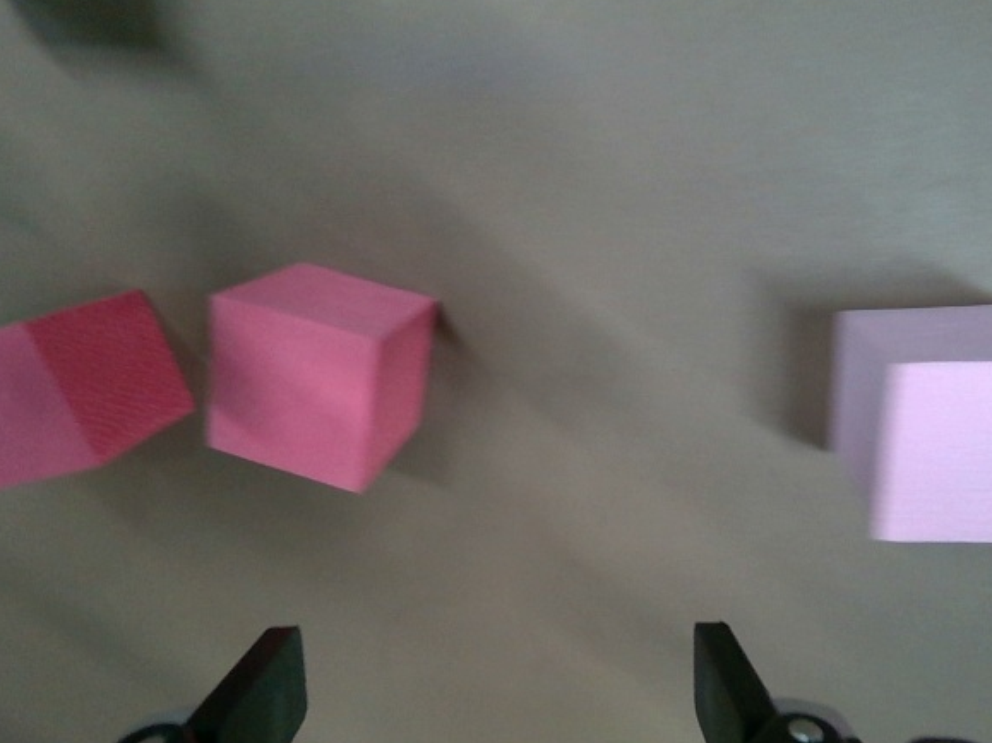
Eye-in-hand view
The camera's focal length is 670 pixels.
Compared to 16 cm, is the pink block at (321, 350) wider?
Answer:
No
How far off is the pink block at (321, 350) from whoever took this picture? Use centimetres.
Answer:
21.7
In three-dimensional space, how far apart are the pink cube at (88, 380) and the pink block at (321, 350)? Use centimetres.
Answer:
10.4
